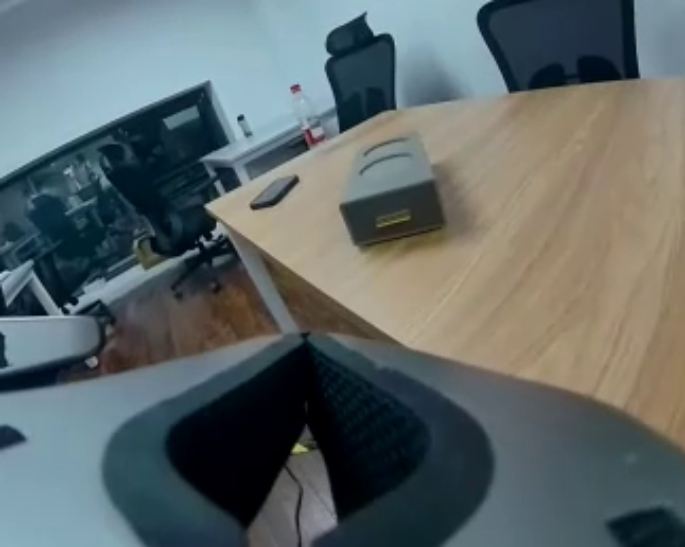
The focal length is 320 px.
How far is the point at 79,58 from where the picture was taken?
5.290ft

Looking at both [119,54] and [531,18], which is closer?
[531,18]

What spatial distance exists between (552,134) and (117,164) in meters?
2.07

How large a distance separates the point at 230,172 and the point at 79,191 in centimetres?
133.7

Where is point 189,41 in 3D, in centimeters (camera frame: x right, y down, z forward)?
(-127.8, -189.1, 201.2)

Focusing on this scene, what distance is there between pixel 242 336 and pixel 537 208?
4.888ft

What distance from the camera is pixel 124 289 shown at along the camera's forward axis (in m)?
2.55

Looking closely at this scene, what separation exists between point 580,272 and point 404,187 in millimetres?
199

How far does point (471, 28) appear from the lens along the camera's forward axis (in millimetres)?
1287

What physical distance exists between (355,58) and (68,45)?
7.501ft

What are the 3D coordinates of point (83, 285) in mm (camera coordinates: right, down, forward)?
(-2293, 236, 2419)

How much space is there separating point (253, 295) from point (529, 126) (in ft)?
5.37

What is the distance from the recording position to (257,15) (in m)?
2.18

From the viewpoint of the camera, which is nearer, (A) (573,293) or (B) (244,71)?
(A) (573,293)

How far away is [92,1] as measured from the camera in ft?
4.77

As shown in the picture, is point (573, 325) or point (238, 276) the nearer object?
point (573, 325)

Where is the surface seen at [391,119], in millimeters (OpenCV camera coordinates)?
(177, -512, 1001)

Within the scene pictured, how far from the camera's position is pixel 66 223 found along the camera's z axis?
2155 millimetres

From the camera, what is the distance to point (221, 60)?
2216 mm

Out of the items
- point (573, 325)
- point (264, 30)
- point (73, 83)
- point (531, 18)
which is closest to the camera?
point (573, 325)

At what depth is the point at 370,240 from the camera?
40.6cm

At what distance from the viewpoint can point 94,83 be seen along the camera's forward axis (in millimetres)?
1763

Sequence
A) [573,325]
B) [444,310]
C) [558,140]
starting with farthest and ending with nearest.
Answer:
[558,140]
[444,310]
[573,325]
